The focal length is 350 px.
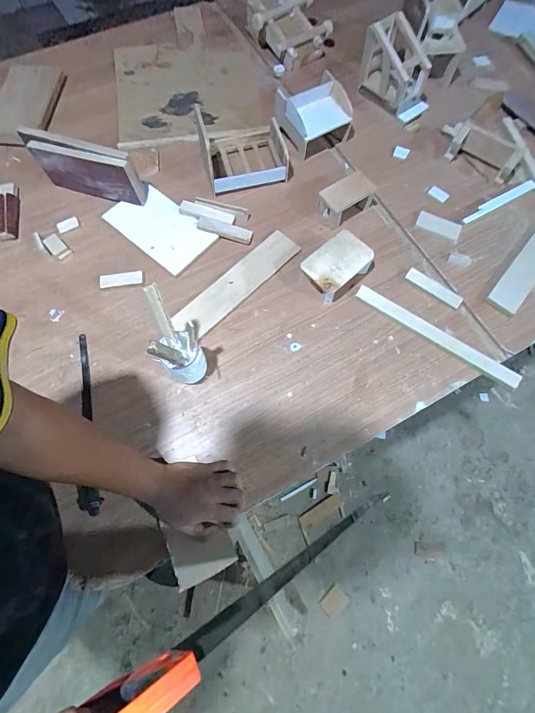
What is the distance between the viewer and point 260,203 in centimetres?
74.0

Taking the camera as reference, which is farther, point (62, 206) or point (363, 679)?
point (363, 679)

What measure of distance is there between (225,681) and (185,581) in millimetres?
863

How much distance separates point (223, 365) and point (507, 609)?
125.6 centimetres

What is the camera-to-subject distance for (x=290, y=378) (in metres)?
0.616

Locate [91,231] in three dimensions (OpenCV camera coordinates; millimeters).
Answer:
(-352, -249, 703)

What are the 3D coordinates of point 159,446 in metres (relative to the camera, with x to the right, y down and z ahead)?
(-0.175, 0.147, 0.573)

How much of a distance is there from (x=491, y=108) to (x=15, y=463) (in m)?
1.174

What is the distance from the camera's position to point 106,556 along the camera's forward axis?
0.522 metres

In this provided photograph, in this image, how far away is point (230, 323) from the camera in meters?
0.649

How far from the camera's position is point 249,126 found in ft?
2.603

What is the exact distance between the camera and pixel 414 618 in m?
1.116

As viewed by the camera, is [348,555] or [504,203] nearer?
[504,203]

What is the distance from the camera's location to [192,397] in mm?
602

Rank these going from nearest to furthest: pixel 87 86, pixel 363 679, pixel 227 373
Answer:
pixel 227 373 < pixel 87 86 < pixel 363 679

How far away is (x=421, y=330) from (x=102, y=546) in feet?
2.089

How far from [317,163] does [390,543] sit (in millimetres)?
1180

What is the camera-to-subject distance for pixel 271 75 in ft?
2.895

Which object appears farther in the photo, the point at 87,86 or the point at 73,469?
the point at 87,86

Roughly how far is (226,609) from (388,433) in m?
0.797

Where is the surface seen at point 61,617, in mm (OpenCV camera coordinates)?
(-342, 435, 586)

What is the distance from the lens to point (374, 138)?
2.686 feet

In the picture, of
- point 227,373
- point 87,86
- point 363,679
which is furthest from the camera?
point 363,679
